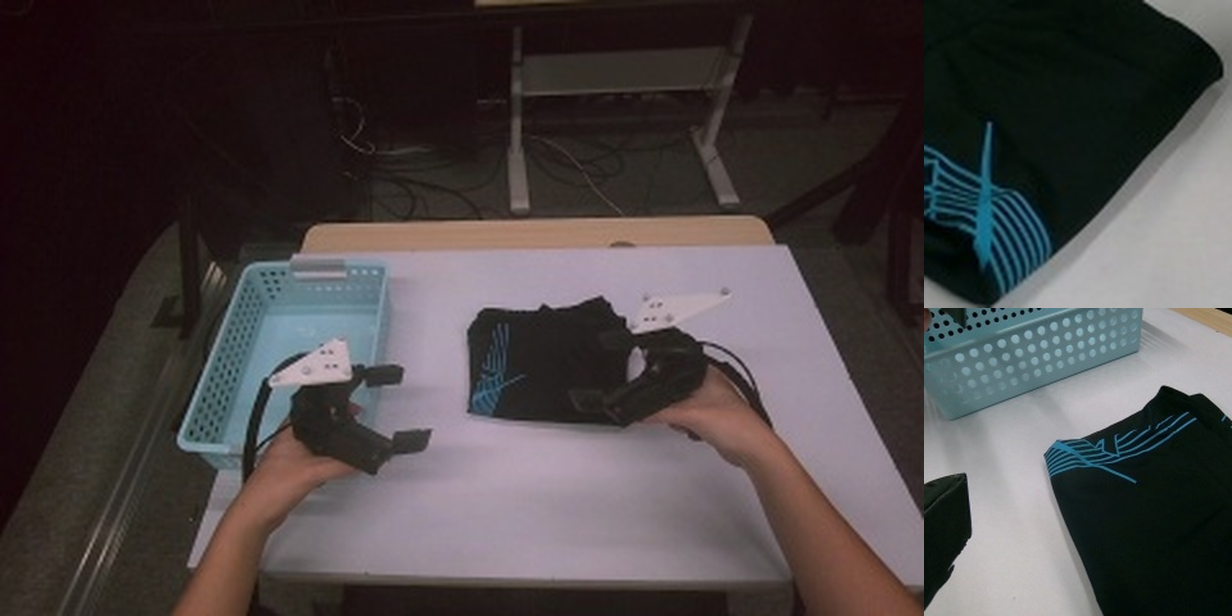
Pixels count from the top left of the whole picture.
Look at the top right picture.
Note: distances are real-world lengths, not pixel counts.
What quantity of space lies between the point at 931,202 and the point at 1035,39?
0.12 metres

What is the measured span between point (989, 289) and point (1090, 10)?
6.98 inches

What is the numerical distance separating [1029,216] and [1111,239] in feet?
0.14

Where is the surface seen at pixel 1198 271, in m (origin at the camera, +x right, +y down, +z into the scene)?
(0.050, 0.048, 0.255)

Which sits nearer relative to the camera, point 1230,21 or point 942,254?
point 942,254

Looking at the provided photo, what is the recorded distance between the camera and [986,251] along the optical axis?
0.717 feet

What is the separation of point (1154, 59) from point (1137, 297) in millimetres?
137

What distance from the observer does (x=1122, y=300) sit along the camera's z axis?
0.24 metres

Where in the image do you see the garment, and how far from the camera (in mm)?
(974, 123), 280 mm

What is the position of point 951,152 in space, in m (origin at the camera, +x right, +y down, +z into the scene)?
(-0.052, -0.001, 0.266)

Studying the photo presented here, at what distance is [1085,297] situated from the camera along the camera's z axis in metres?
0.24

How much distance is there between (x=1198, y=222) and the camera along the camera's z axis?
277mm

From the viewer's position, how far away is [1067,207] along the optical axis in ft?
0.83

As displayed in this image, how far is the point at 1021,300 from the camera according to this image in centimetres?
23.5

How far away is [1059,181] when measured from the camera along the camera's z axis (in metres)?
0.26

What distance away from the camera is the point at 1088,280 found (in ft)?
0.81
